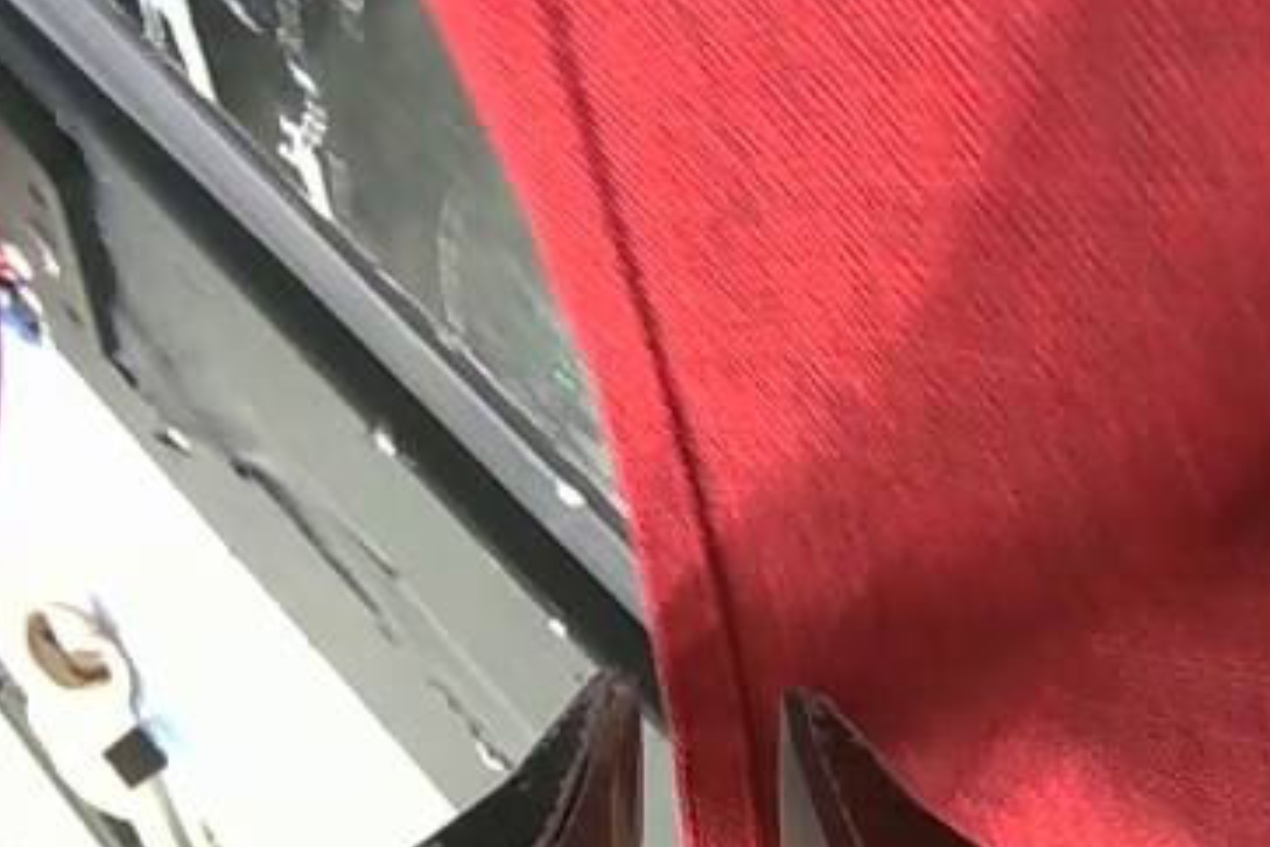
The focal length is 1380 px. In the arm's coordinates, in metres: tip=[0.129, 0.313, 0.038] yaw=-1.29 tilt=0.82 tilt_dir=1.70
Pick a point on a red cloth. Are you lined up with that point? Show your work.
Red cloth: at (1170, 166)
Where the gripper would land if lowered vertically: (790, 642)
Offset right in the picture ≈ 0.029 m
Offset up in the picture ≈ 0.070 m
Picture right, in the arm's axes = (cos(yaw), sin(yaw)) = (cos(-1.29), sin(-1.29)) = (0.277, -0.961)
Picture up, in the arm's axes = (-sin(yaw), cos(yaw)) = (0.961, 0.277)
Move = offset right × picture right + offset up × picture up = 0.029 × (0.277, -0.961) + 0.070 × (0.961, 0.277) = (0.075, -0.008) m
Target = tip + move = (0.129, 0.313) + (0.075, -0.008) = (0.204, 0.305) m
Length of the move = √(0.075² + (-0.008)²) = 0.075 m
Lined up (within 0.02 m)? 0.075 ≥ 0.02, so no
